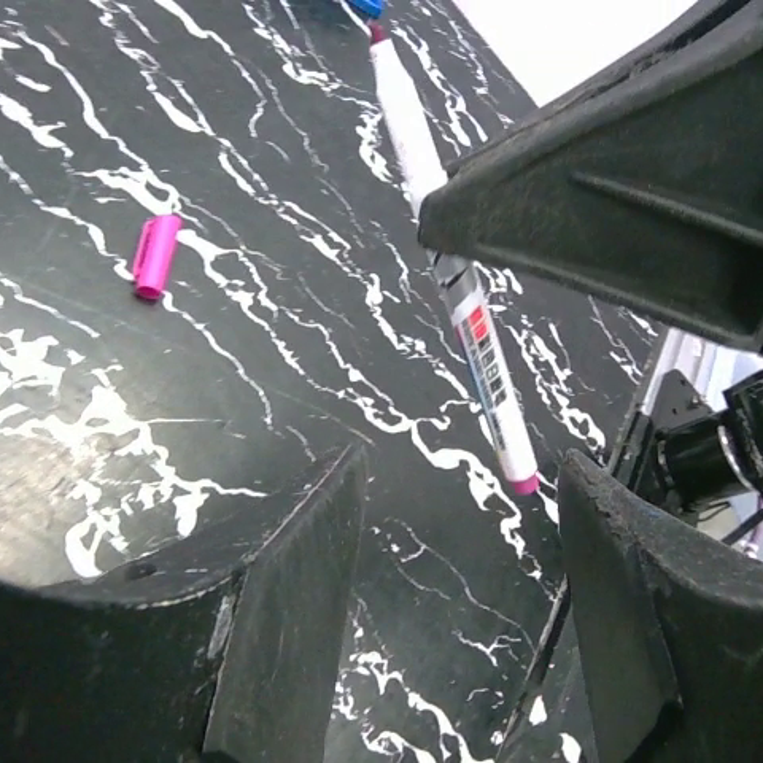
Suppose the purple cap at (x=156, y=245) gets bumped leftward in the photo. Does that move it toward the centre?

No

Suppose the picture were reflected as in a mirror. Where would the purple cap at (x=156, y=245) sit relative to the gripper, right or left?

Right

